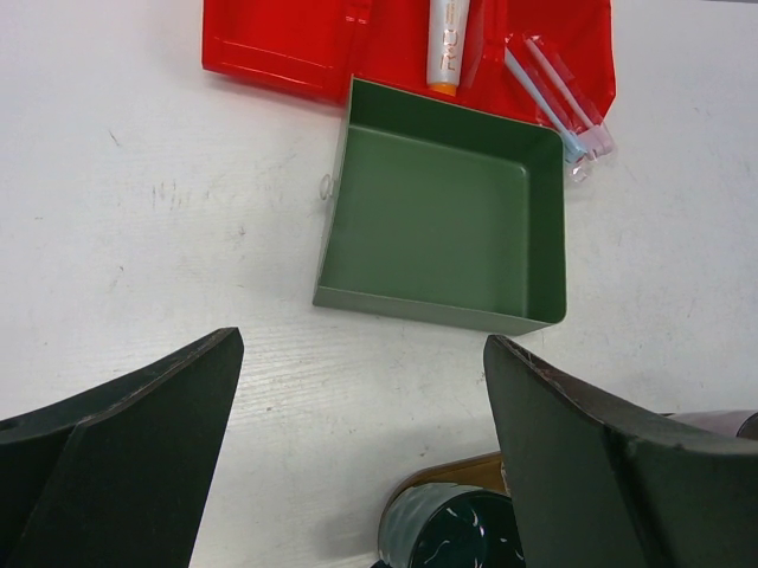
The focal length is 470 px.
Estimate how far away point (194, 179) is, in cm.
39.2
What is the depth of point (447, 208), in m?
0.436
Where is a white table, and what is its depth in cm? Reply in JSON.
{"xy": [154, 225], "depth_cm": 37.4}
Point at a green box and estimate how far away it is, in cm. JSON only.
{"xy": [437, 225], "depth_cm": 42.9}
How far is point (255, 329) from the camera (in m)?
0.369
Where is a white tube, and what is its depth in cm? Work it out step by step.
Position in the image: (448, 46)
Edges: (429, 45), (463, 48)
Size in the image = sqrt((463 - 429)^2 + (48 - 45)^2) = 34 px
True size ≈ 3.2 cm
Depth = focal length * true size / size in the image = 470 * 3.2 / 34 = 44.2 cm
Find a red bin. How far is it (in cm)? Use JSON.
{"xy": [284, 40], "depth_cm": 44.3}
